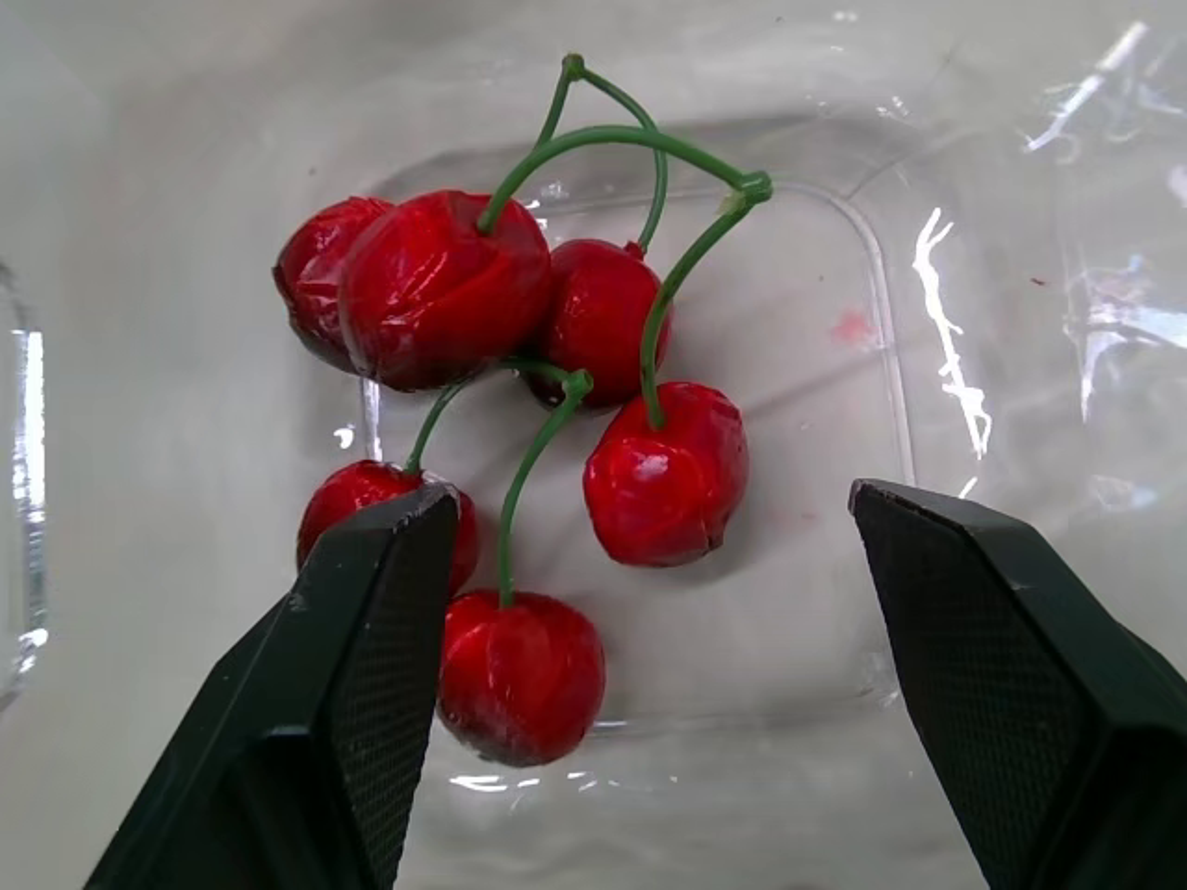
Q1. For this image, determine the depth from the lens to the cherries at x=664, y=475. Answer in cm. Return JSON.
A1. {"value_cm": 10.8}

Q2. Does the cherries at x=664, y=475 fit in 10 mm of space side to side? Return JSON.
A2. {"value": false}

